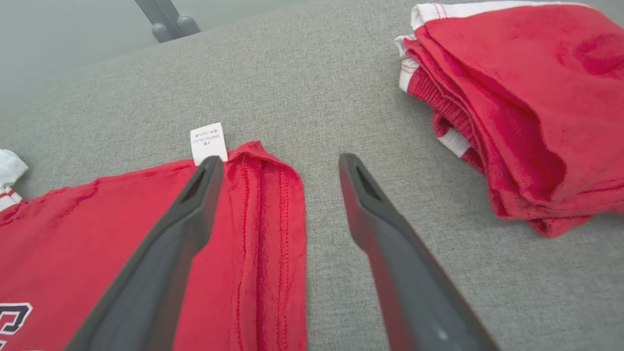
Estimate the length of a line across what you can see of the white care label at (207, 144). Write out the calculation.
True span ≈ 2.8 cm
Endpoints: (191, 148), (225, 141)
Span in the image = √((225 − 191)² + (148 − 141)²) = 35 px
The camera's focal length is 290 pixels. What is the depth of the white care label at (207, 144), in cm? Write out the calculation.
Distance = focal length × true span / span in the image = 290 × 2.8 / 35 = 23.2 cm
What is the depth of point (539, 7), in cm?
19.1
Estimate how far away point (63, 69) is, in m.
0.78
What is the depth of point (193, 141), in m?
0.24
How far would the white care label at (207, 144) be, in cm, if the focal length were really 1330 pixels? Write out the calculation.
Distance = focal length × true span / span in the image = 1330 × 2.8 / 35 = 106.4 cm
